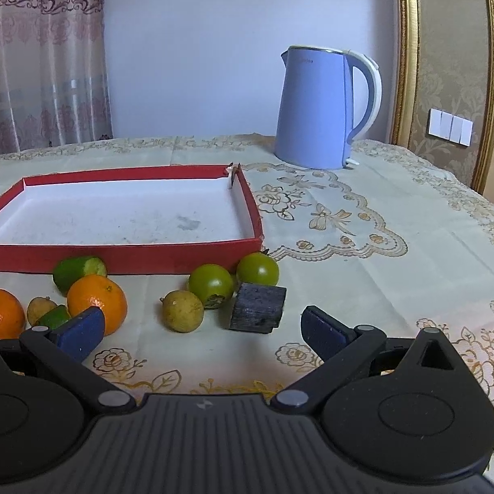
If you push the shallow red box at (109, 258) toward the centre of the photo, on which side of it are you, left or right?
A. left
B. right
A

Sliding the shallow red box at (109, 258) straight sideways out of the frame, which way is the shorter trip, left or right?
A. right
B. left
B

